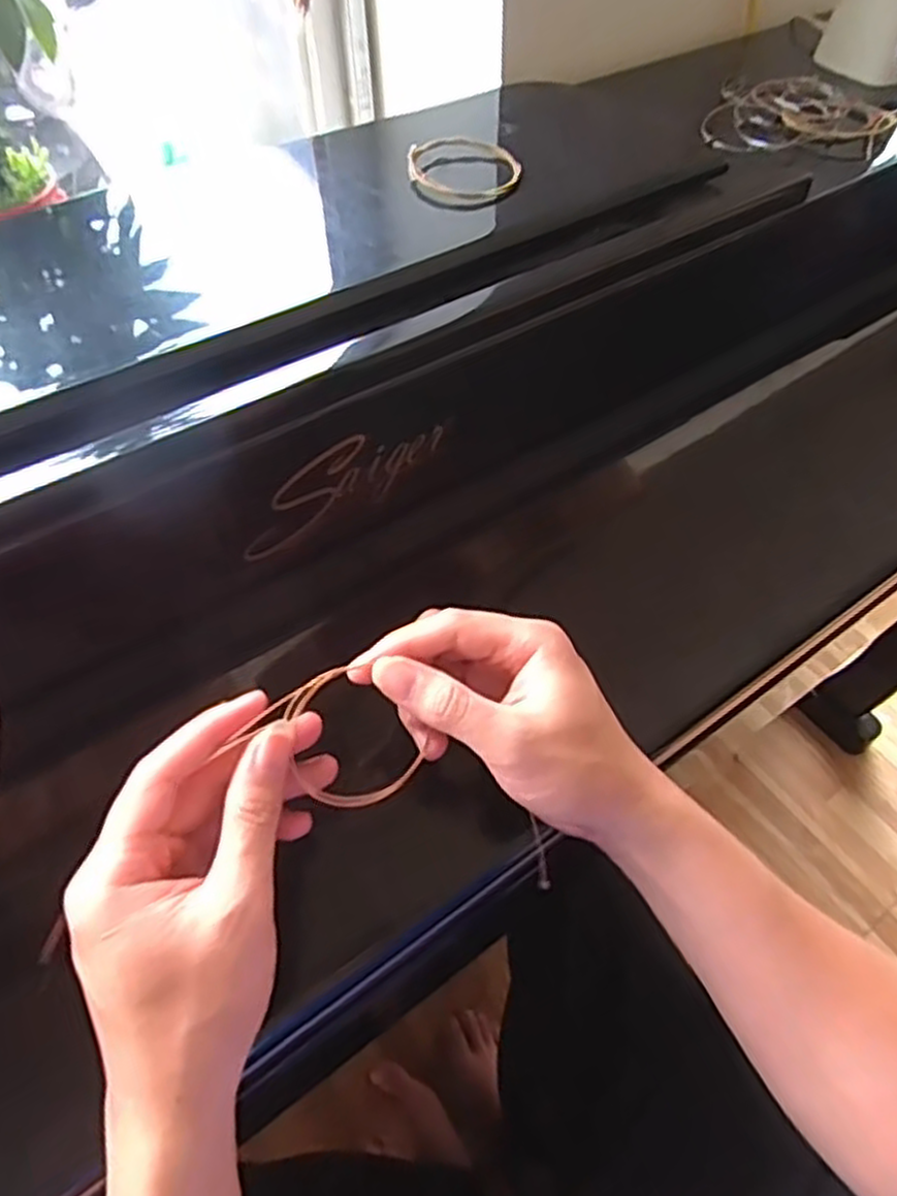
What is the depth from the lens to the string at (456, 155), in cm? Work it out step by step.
Edges: (407, 173), (523, 173)
True size across the view ≈ 6.9 cm
Size in pixels = 523 − 407 = 116 px
Focal length ≈ 780 px
Distance = focal length × true size ÷ size in pixels = 780 × 6.9 ÷ 116 = 46.4 cm
